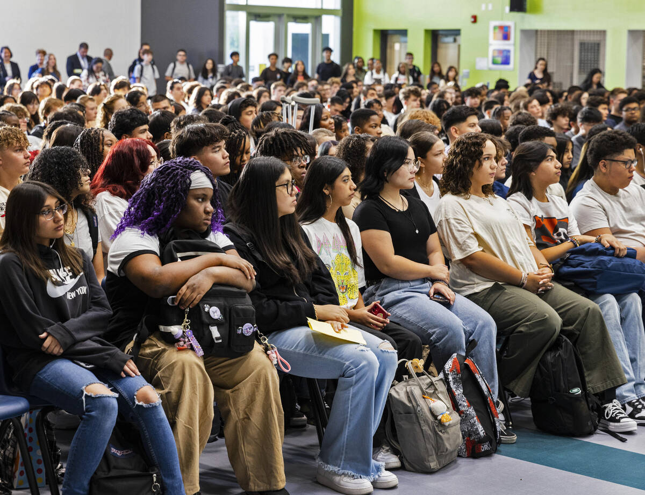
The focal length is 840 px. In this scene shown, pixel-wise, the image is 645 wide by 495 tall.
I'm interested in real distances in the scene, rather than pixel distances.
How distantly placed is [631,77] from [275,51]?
919 centimetres

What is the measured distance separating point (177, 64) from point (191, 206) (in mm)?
17549

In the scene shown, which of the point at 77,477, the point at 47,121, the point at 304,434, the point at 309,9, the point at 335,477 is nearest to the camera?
the point at 77,477

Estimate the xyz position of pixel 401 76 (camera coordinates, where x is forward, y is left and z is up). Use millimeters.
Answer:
(19109, -1799, 3918)

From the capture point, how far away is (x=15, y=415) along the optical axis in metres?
2.79

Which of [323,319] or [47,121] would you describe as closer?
[323,319]

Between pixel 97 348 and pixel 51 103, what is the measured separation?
18.9 feet

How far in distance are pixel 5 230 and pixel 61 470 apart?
1009mm

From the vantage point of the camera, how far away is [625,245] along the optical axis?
472 cm

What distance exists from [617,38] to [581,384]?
55.7 ft

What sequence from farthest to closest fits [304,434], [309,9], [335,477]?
[309,9], [304,434], [335,477]

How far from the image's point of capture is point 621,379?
416 centimetres

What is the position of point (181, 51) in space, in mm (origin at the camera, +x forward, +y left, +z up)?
(19781, 3337, 4628)

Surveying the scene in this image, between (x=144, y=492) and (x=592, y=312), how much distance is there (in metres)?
2.50

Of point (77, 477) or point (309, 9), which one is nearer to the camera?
point (77, 477)

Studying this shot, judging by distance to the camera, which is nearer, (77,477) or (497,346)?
(77,477)

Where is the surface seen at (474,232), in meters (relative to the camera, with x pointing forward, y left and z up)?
(4.30, -0.78, 0.07)

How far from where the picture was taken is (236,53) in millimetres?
19812

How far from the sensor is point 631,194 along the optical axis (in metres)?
4.99

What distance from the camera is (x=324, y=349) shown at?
335 centimetres

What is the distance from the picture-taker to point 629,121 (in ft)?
31.9

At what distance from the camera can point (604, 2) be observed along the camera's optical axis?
1916 cm

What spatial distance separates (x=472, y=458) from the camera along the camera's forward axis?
3725 millimetres
